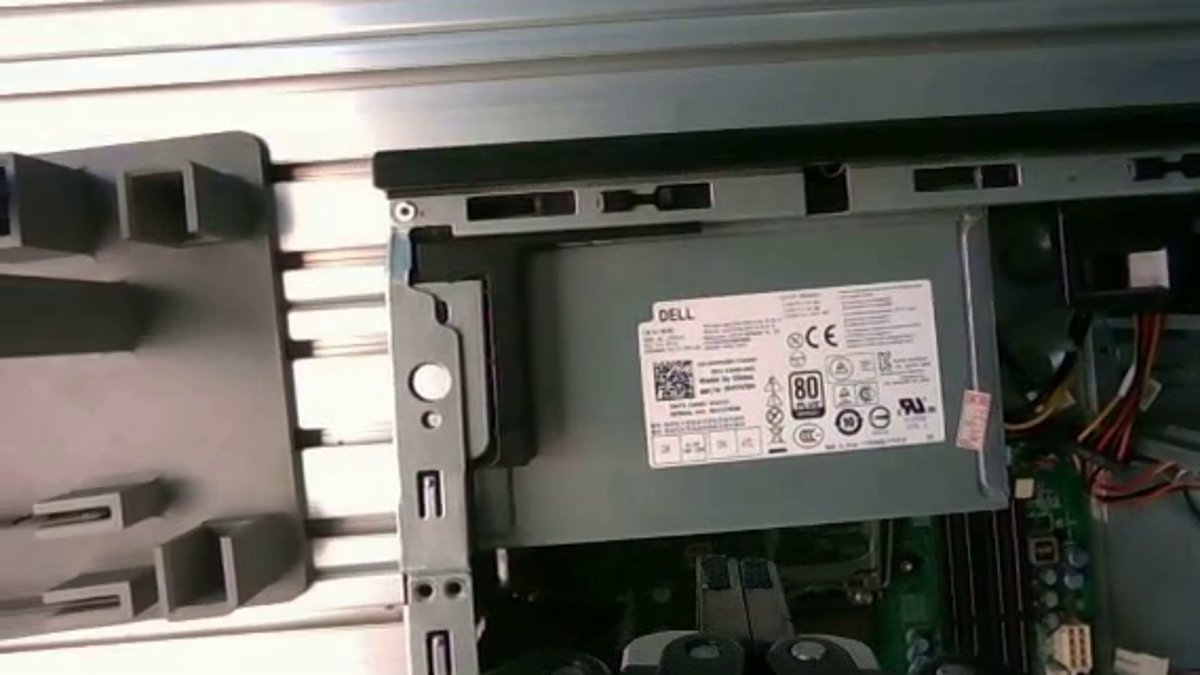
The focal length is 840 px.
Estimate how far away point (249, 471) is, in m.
0.362
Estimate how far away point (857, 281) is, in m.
0.218
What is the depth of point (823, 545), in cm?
34.6
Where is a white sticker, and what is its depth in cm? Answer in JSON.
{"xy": [804, 372], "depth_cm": 21.6}
